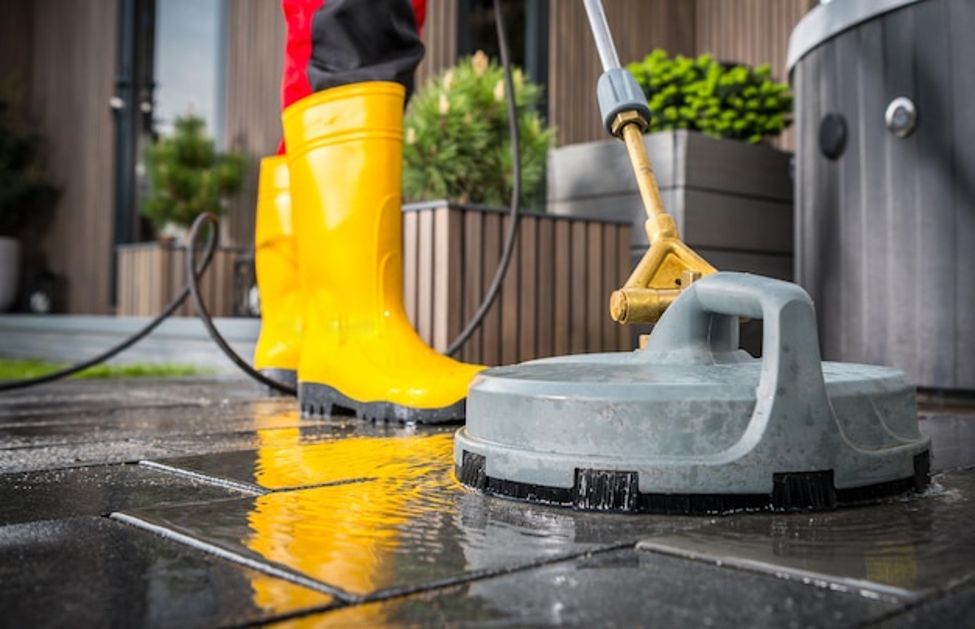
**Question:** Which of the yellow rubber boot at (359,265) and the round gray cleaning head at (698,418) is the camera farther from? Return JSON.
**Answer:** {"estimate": "yellow rubber boot"}

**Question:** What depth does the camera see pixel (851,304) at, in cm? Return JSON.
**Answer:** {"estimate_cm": 188.1}

